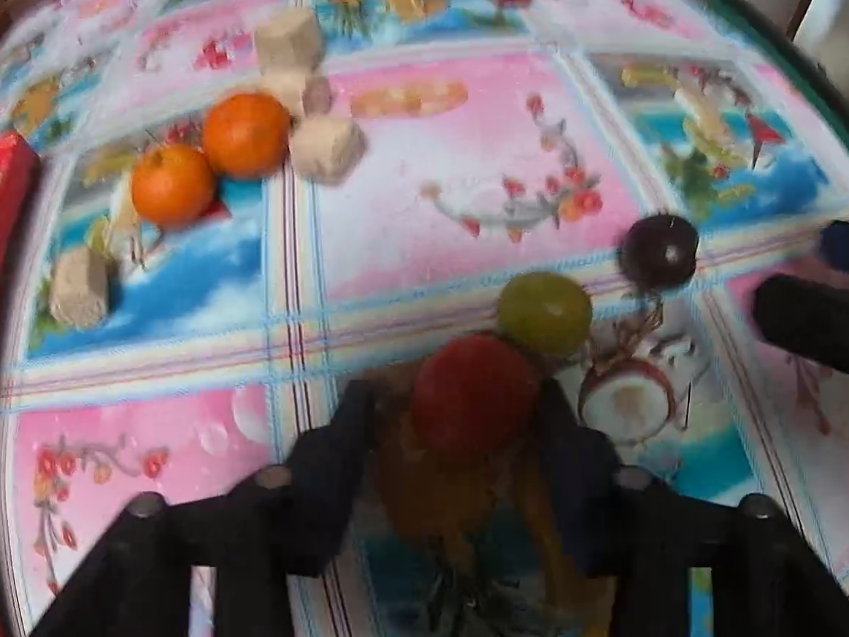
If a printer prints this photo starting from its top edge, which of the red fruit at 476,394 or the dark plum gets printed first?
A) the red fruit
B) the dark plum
B

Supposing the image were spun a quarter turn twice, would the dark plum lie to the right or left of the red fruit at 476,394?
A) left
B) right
A

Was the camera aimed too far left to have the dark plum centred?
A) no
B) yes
B

